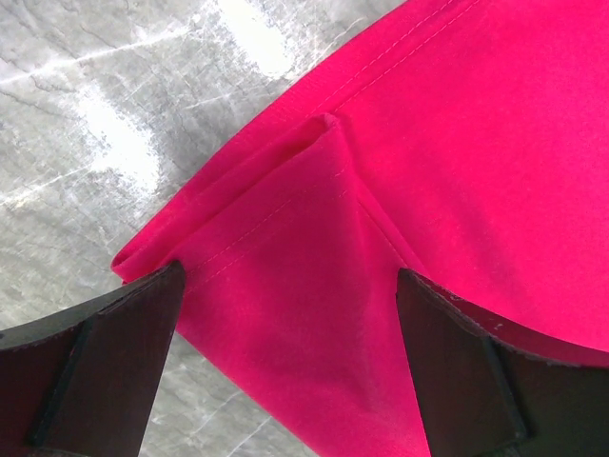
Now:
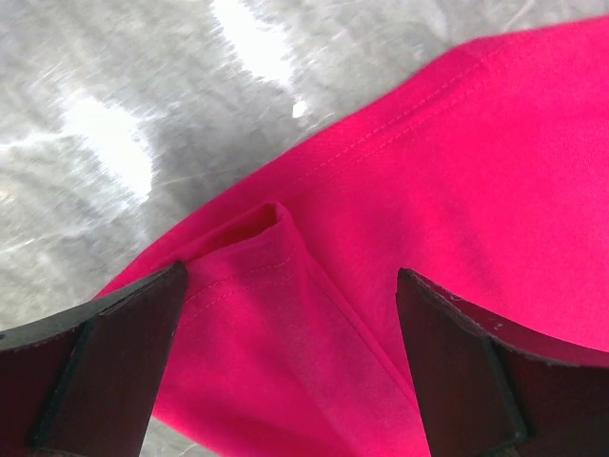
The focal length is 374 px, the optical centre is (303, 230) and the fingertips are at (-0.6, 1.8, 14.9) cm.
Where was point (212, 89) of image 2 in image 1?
out of view
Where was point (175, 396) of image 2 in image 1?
[223, 336]
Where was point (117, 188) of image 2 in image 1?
[142, 115]
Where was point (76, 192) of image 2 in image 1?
[101, 122]
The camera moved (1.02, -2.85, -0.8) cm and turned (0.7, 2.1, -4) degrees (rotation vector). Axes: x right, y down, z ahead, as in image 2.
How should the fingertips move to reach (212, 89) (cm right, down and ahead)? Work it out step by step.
In image 1: out of view, so can't triangulate
Depth by eye ≈ 13.5 cm
Right of the camera = (x - centre x) * depth / focal length = (212 - 303) * 13.5 / 374 = -3.3 cm
Down from the camera = (y - centre y) * depth / focal length = (89 - 230) * 13.5 / 374 = -5.1 cm
Offset = (right, down, depth) - fingertips = (-3.3, -5.1, 13.5) - (-0.6, 1.8, 14.9) = (-2.7, -6.9, -1.4) cm
Would closing now pinch that exact spot? no
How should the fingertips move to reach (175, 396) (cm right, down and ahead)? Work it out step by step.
In image 1: (223, 336)
Lens distortion: small
Corrected for the turn = (223, 336) rotated by (-0.7, -2.1, 4) degrees = (201, 336)
Disparity in y = 336 - 396 = -60 px
Pixels from centre = 336 - 230 = 106 px
Depth = (focal length * move down - pixels from centre * move ahead) / disparity = (374 * (-2.85) - 106 * (-0.8)) / (-60) = (-1065.9 - (-84.8)) / (-60) = -981.1 / (-60) = 16.4 cm
Right of the camera = (x - centre x) * depth / focal length = (175 - 303) * 16.4 / 374 = -5.6 cm
Down from the camera = (y - centre y) * depth / focal length = (396 - 230) * 16.4 / 374 = 7.3 cm
Offset = (right, down, depth) - fingertips = (-5.6, 7.3, 16.4) - (-0.6, 1.8, 14.9) = (-5.0, 5.5, 1.5) cm
Would closing now pinch that exact spot? no
